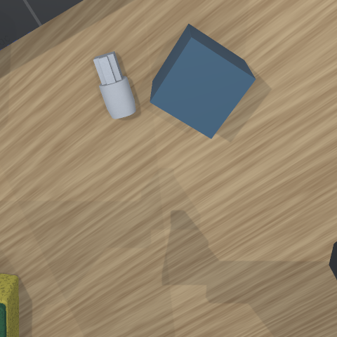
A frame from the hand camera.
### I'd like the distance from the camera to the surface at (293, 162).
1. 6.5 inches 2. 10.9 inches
2.

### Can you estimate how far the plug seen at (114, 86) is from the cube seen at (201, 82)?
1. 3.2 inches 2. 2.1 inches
2.

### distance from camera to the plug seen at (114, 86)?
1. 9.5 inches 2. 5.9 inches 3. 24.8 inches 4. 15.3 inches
1.

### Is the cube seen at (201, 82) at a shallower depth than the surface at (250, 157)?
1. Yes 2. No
1.

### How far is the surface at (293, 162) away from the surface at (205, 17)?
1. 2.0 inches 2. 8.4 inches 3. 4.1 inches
3.

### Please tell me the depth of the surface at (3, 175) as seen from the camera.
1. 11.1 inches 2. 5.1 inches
1.

